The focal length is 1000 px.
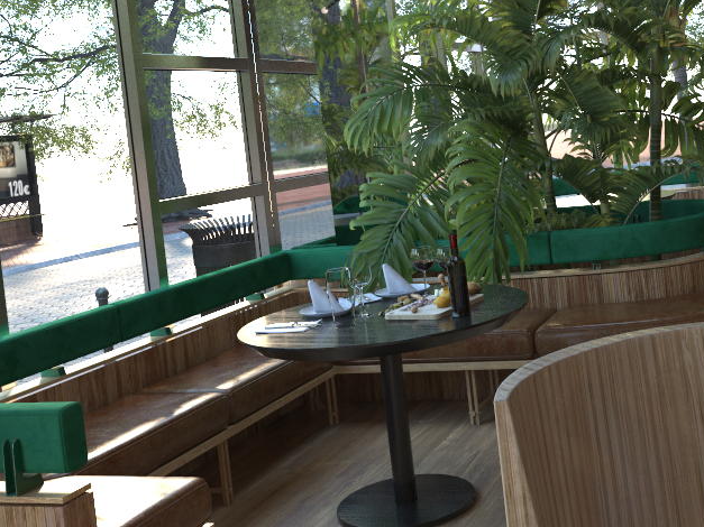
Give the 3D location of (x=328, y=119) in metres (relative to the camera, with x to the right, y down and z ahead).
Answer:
(-0.13, -0.80, 5.59)

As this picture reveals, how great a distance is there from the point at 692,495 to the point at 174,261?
3.95 metres

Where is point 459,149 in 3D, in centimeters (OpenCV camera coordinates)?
(53, -57, 495)

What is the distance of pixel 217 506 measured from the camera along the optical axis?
4.31 m

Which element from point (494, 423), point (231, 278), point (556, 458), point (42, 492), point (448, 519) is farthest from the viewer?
point (231, 278)

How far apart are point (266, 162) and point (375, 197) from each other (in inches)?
28.9

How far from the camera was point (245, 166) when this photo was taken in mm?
5643

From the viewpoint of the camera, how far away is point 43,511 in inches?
105

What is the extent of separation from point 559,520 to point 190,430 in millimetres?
2885

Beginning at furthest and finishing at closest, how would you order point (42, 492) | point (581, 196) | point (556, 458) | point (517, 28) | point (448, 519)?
point (581, 196), point (517, 28), point (448, 519), point (42, 492), point (556, 458)

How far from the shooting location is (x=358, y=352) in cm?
337

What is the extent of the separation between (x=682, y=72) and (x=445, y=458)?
217 inches

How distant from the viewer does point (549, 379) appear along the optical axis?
1.27 m

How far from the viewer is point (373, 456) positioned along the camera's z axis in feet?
15.1

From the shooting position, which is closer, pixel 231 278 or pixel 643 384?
pixel 643 384

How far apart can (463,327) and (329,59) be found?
8.76 feet

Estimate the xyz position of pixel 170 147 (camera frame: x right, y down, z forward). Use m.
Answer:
(-0.89, -0.58, 5.06)

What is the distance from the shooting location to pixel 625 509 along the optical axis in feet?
4.38

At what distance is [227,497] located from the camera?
429cm

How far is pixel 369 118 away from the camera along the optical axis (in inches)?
212

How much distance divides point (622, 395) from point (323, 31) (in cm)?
452

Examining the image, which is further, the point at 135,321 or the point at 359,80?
the point at 359,80

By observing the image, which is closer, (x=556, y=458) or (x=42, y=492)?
(x=556, y=458)
